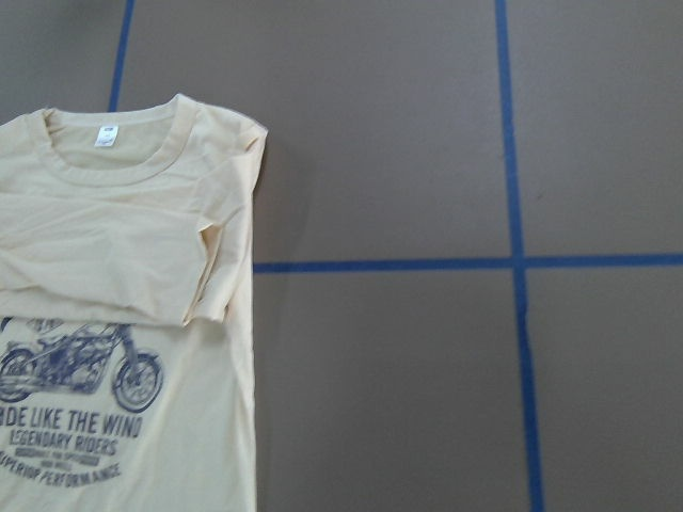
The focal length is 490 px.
Along the viewing direction, how far away is point 168,399? Reply in plain English. -> The distance between the lens and point 168,399 is 41.8 cm.
Let me check the distance from point 630,422 to point 94,140. Reply in plain English. -> Taking depth into account, point 630,422 and point 94,140 are 54.9 cm apart.
I'd like the distance from the camera to point 228,178. Reply in plain English. -> The estimated depth of point 228,178 from the camera is 43.4 cm.
what depth is point 413,207 at
Reply in plain English. -> The camera sees point 413,207 at a depth of 43.1 cm.
In this picture, how far from the camera is point 630,422? Reply in plain English. -> The camera sees point 630,422 at a depth of 35.6 cm.
At what distance from the camera does point 360,78 appear? Reply in plain English. -> The distance from the camera to point 360,78 is 47.6 cm.
